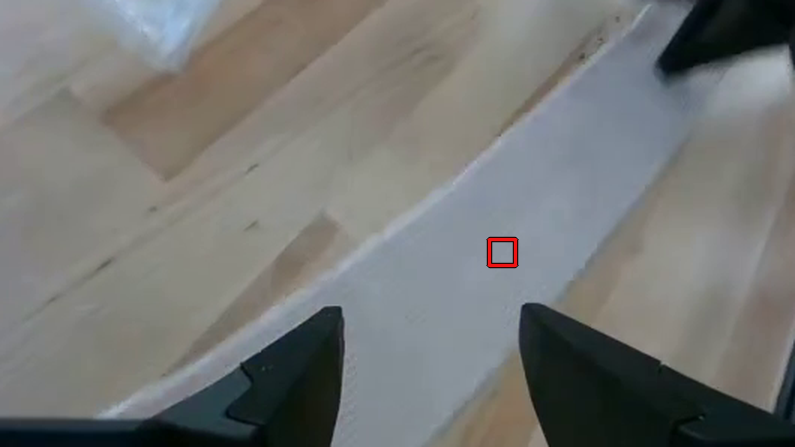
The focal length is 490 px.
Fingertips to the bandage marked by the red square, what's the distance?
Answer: 11.7 cm
